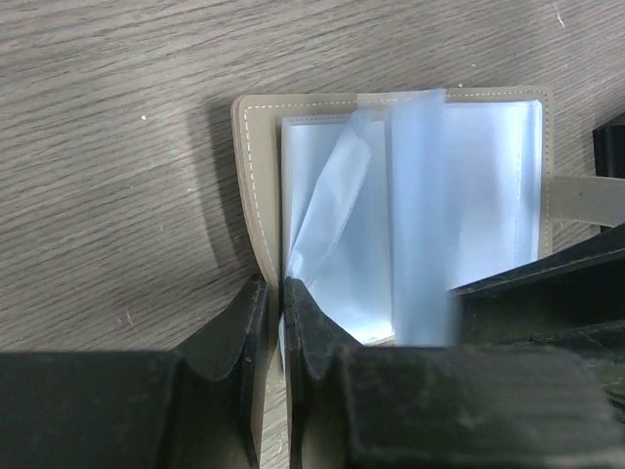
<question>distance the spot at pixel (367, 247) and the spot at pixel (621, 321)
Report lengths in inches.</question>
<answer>3.2</answer>
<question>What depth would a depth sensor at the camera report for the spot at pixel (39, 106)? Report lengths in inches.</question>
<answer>4.3</answer>
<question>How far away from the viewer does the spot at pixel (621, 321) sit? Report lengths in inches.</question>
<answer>4.4</answer>
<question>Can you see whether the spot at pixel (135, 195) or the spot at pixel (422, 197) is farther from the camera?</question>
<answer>spot at pixel (422, 197)</answer>
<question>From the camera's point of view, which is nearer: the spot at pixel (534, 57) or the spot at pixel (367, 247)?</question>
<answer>spot at pixel (367, 247)</answer>
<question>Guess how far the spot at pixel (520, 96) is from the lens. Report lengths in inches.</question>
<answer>7.4</answer>
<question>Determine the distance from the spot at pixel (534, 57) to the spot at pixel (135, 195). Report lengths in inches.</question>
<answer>7.9</answer>
